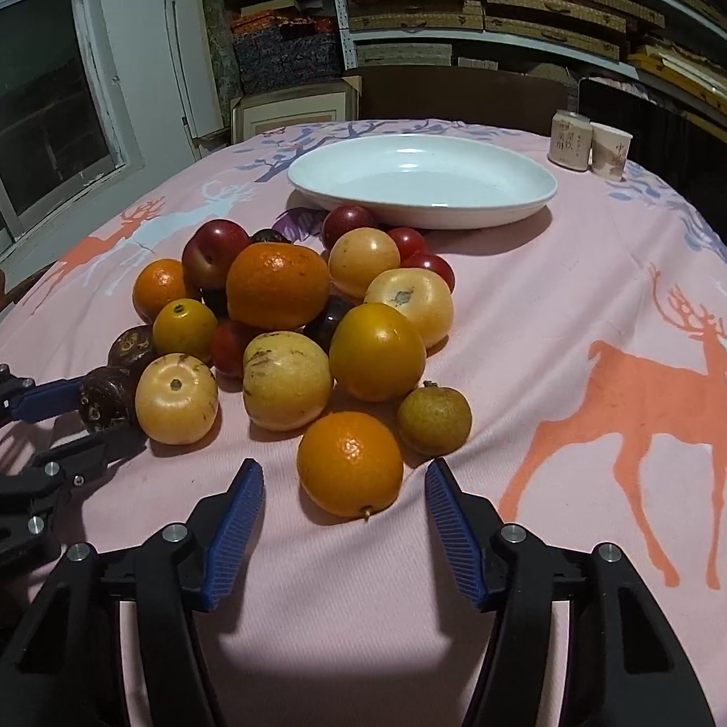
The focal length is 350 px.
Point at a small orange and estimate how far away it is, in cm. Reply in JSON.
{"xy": [348, 455], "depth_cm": 10.7}
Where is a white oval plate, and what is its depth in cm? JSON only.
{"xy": [427, 181], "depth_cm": 31.1}
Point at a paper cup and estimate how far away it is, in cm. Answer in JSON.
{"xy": [603, 156], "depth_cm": 33.2}
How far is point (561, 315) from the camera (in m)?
0.17
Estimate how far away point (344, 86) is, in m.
1.06
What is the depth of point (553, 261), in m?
0.21
